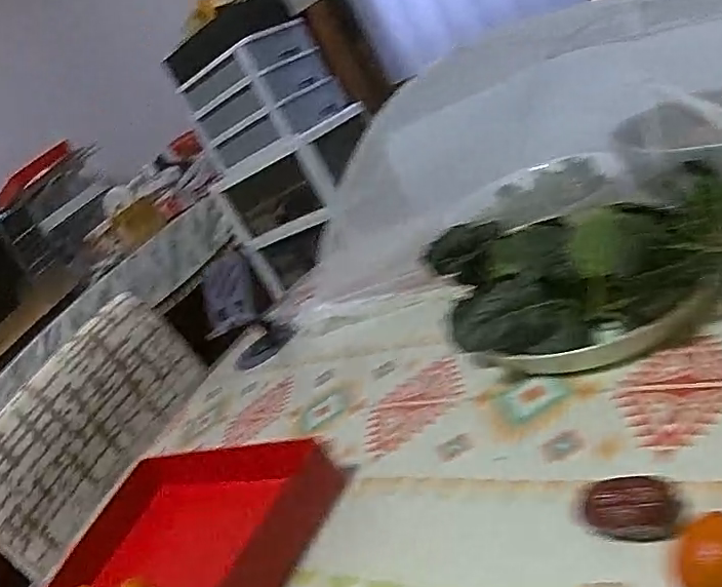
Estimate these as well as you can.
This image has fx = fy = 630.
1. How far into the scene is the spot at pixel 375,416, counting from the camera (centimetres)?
Somewhere near 43.7 centimetres.
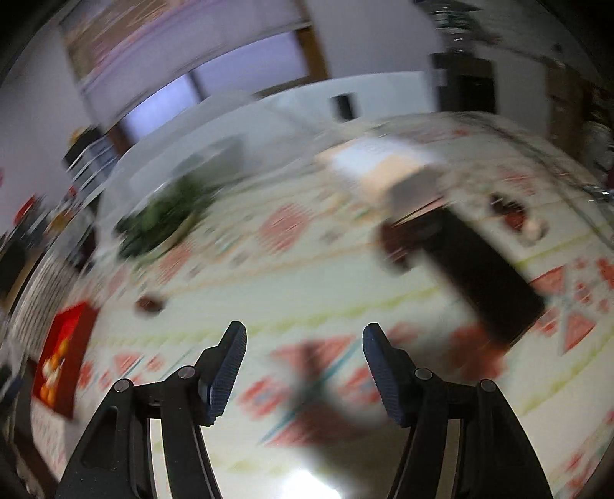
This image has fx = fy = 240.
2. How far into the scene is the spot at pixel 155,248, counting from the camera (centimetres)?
Somewhere near 34.4 centimetres.
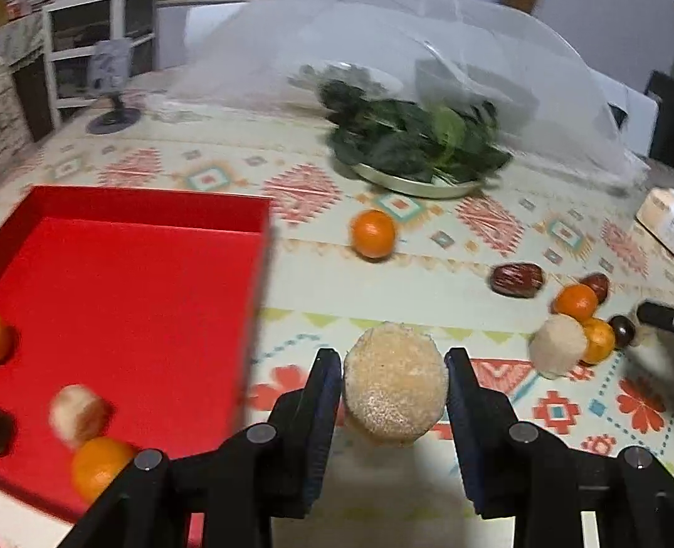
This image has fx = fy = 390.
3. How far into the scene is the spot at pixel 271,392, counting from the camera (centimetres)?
Somewhere near 20.7 centimetres.
